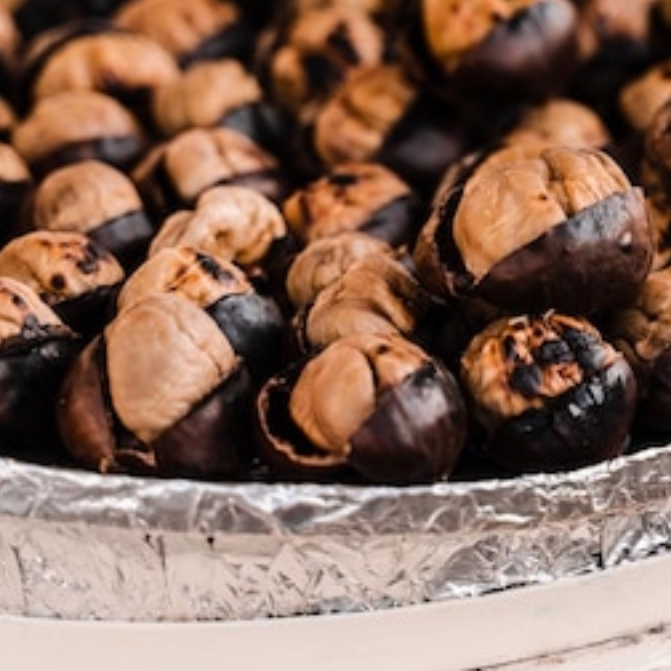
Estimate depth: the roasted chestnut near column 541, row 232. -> Approximately 40.5 cm
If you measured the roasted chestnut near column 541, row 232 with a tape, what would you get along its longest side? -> Approximately 3.5 cm
